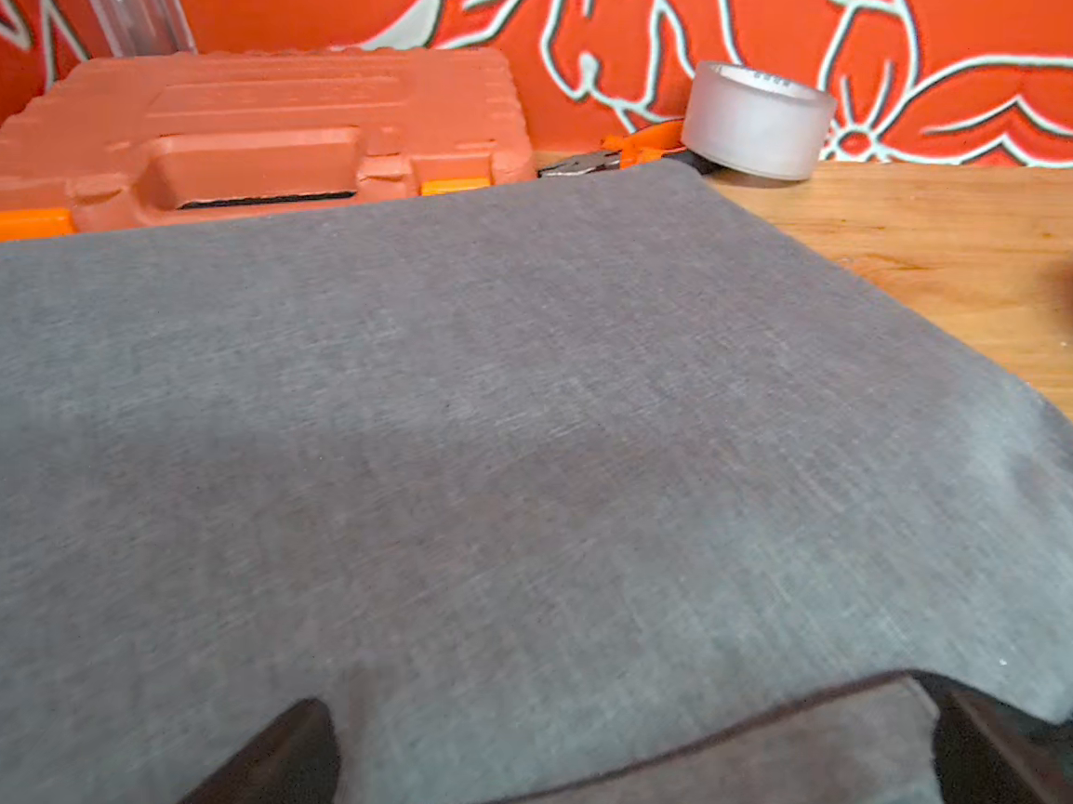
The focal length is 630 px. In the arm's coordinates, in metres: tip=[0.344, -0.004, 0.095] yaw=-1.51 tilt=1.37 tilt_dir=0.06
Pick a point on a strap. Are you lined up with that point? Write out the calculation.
Strap: pixel (689, 800)
Spot straight below the gripper: (622, 792)
Offset right in the picture ≈ 0.012 m
Offset up in the picture ≈ -0.001 m
Picture right, in the arm's axes = (cos(yaw), sin(yaw)) = (cos(-1.51), sin(-1.51)) = (0.061, -0.998)
Picture up, in the arm's axes = (-sin(yaw), cos(yaw)) = (0.998, 0.061)
Move = offset right × picture right + offset up × picture up = 0.012 × (0.061, -0.998) + (-0.001) × (0.998, 0.061) = (0.000, -0.012) m
Target = tip + move = (0.344, -0.004) + (0.000, -0.012) = (0.344, -0.016) m
Distance to move = √(0.000² + (-0.012)²) = 0.012 m
Lined up (within 0.02 m)? 0.012 < 0.02, so yes
